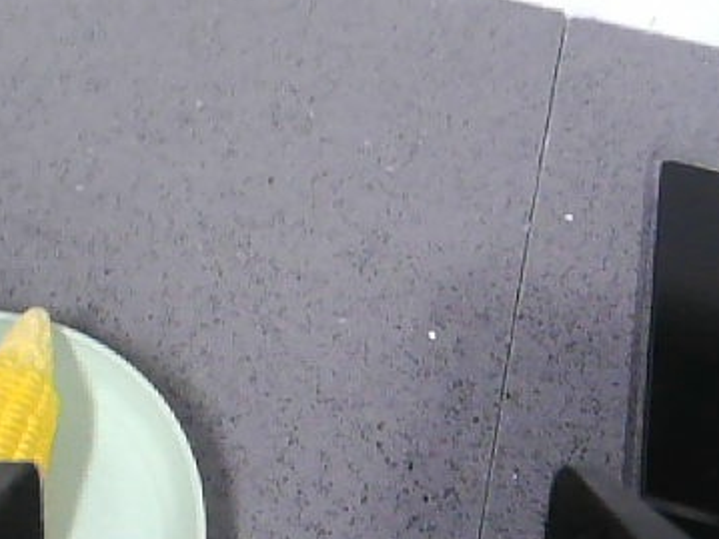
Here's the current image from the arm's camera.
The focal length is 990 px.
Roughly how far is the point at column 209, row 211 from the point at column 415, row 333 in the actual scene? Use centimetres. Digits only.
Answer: 11.8
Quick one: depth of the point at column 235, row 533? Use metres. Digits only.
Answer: 0.382
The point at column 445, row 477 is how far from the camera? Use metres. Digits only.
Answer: 0.408
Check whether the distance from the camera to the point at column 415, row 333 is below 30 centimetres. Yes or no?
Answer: No
